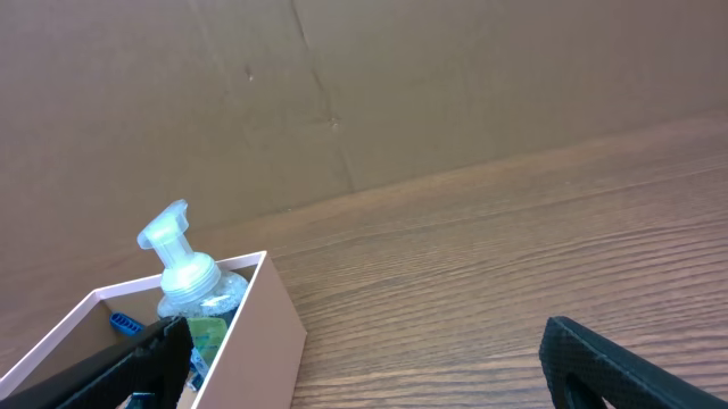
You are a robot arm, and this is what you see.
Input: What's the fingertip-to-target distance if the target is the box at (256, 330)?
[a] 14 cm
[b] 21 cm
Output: b
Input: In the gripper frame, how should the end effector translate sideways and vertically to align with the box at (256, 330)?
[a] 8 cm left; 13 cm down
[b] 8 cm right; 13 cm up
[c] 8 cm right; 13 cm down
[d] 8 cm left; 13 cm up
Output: a
